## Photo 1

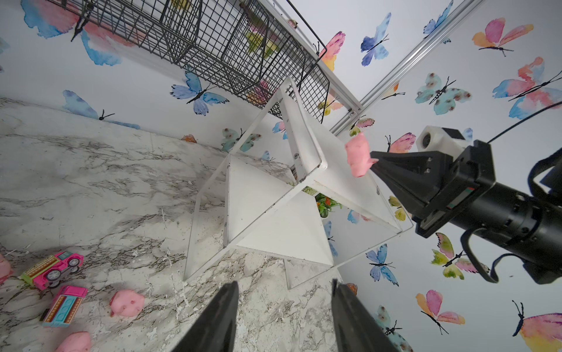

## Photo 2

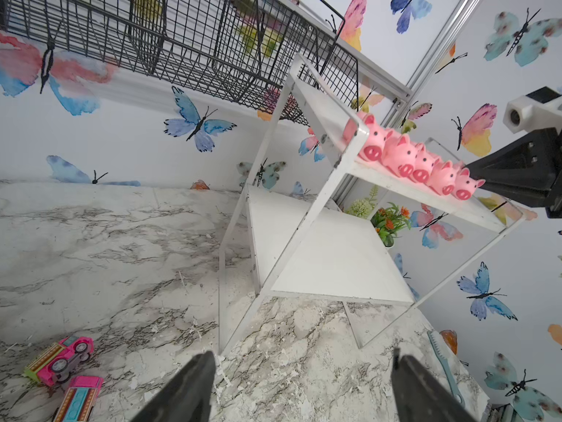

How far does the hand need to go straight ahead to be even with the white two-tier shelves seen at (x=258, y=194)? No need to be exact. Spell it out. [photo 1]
Twelve inches.

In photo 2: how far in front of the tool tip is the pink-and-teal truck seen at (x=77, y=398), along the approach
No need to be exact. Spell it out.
Three inches.

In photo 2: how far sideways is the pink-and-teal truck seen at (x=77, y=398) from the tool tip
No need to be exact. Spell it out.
Nine inches to the left.

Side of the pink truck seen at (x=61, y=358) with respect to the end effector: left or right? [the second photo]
Left.

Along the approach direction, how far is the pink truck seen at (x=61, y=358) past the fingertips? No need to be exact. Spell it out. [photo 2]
Four inches.

